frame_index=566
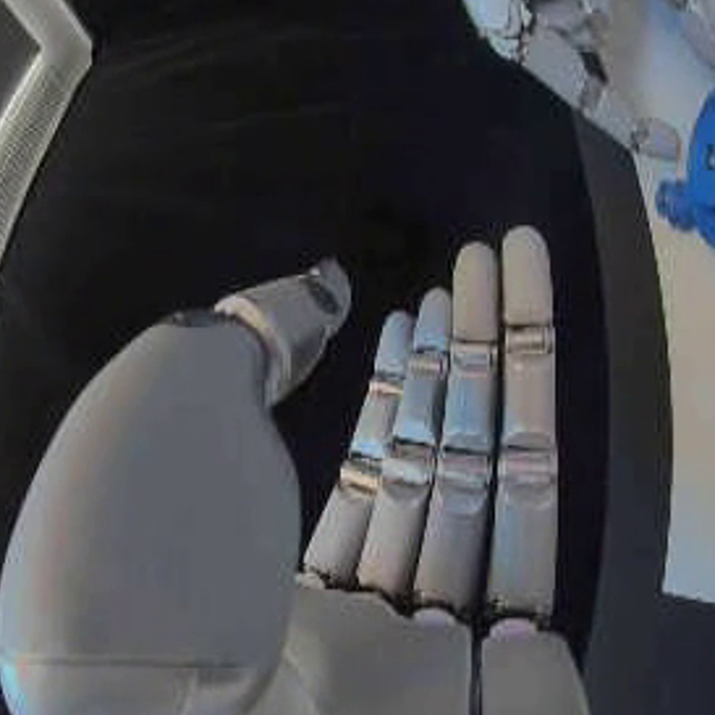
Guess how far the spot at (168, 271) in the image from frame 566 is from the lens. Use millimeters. approximately 684 millimeters
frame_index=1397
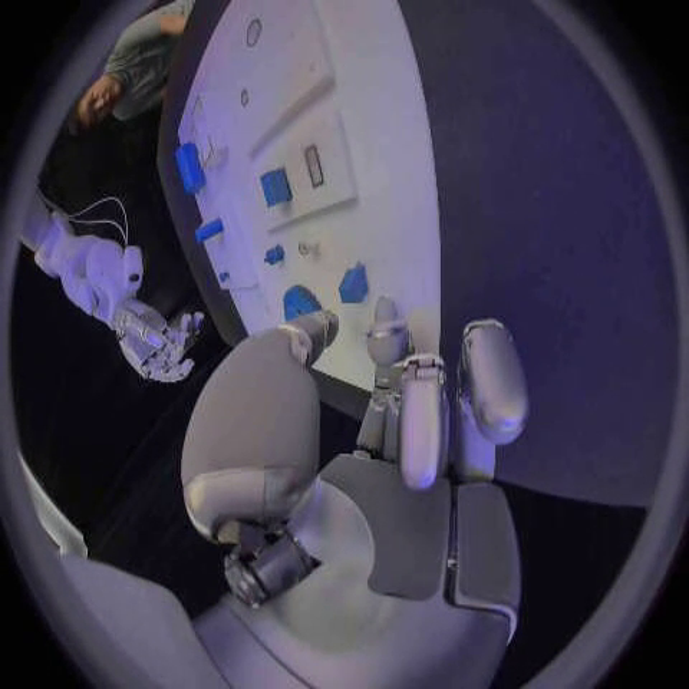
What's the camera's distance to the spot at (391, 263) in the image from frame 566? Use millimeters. approximately 639 millimeters
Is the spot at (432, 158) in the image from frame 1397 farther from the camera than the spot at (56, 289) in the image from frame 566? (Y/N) N
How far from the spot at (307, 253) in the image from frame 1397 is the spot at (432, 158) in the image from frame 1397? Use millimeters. approximately 122 millimeters
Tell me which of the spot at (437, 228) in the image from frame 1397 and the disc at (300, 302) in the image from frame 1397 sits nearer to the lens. the spot at (437, 228) in the image from frame 1397
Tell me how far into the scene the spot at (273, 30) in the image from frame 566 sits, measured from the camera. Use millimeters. approximately 868 millimeters
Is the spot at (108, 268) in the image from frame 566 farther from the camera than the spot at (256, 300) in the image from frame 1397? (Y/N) Y
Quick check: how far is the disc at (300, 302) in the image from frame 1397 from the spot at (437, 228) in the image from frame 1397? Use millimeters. approximately 137 millimeters
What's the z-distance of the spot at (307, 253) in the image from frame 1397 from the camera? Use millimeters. approximately 170 millimeters
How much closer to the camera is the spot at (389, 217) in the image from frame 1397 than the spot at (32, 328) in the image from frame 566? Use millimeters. 601 millimeters
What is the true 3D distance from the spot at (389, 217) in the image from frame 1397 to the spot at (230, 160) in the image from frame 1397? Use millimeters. approximately 197 millimeters
